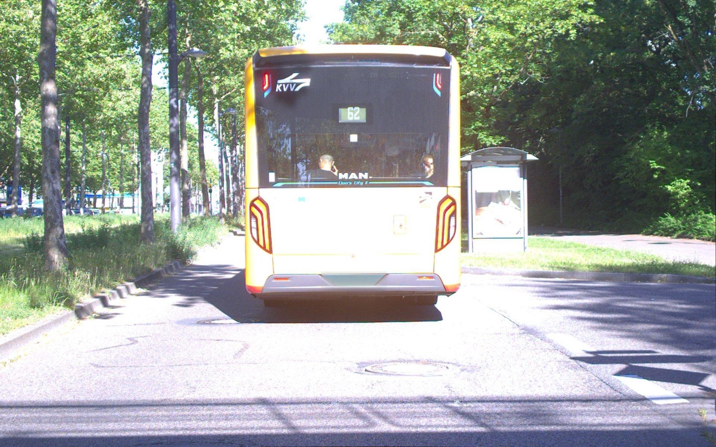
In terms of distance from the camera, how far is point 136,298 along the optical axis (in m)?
19.5

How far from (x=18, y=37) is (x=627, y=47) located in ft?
88.2

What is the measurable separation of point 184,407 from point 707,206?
34.3 meters

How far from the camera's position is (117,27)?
46.4 metres

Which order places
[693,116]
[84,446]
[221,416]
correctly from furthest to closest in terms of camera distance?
[693,116] → [221,416] → [84,446]

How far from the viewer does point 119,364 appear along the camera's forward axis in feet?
38.9

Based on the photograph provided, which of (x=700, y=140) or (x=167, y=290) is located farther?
(x=700, y=140)

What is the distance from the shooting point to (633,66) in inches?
1822

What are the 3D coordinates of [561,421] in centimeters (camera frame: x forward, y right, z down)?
(874, 141, 137)

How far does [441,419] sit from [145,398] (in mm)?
2467

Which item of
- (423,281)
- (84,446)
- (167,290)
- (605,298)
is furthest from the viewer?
(167,290)

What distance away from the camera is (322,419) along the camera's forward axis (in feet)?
29.1

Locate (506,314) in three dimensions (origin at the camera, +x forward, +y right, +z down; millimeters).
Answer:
(16494, 1950, 1220)

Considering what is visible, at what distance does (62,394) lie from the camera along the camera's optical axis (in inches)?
393

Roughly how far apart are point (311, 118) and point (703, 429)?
278 inches

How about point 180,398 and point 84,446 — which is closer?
point 84,446

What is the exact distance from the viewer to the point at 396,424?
342 inches

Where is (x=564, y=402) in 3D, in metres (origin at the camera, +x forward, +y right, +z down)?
(9.63, 1.58, 1.37)

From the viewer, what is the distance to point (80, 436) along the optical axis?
8.28 metres

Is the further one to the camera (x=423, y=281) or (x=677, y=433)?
(x=423, y=281)

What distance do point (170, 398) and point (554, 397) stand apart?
9.62 ft

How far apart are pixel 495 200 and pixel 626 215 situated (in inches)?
793

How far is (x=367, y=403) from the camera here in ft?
31.8
